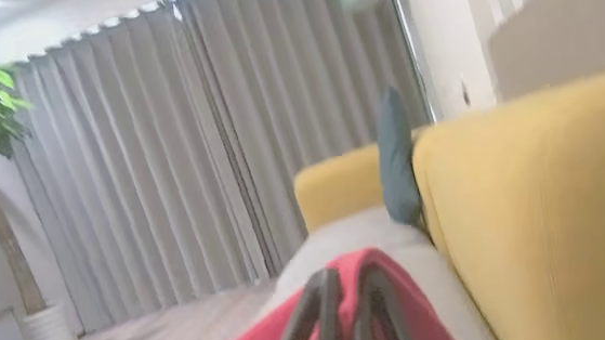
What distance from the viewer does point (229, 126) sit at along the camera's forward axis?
394.1 centimetres

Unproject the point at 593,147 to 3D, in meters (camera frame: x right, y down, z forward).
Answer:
(0.282, -0.022, 0.504)

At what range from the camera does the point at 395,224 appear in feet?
6.83

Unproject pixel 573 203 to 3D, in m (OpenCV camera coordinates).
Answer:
(0.264, 0.031, 0.503)

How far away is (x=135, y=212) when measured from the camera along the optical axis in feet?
13.31

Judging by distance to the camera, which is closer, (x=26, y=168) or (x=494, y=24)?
(x=494, y=24)

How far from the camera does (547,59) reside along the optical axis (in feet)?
4.10

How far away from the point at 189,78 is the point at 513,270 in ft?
11.80

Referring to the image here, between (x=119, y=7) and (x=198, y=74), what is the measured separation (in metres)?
0.71

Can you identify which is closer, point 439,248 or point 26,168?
point 439,248

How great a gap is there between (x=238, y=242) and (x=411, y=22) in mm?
1910

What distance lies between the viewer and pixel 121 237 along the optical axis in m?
4.08

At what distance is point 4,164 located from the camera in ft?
13.28

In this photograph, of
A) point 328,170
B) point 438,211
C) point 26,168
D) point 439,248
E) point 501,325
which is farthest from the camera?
point 26,168

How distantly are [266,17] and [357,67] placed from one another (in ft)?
2.35

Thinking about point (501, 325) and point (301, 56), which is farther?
point (301, 56)

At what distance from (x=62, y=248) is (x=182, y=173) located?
1.12 metres

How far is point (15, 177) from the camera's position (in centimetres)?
410.1

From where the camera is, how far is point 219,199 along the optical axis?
395.5 cm

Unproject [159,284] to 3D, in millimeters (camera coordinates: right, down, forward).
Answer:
(-1077, 867, 4047)

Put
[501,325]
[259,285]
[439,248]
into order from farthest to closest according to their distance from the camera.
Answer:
[259,285]
[439,248]
[501,325]

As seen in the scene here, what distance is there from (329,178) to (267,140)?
1075mm

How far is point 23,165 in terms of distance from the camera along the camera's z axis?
13.683 feet
